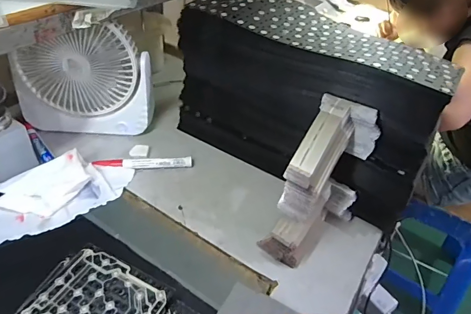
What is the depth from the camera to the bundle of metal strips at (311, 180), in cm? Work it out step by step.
Opposite edges: (353, 102), (290, 267)
Actual size across the view ≈ 21.0 cm
Apparent size = √((353 − 290)² + (267 − 102)²) = 177 px
Focal length ≈ 370 px
Depth = focal length × actual size / apparent size = 370 × 21.0 / 177 = 43.9 cm
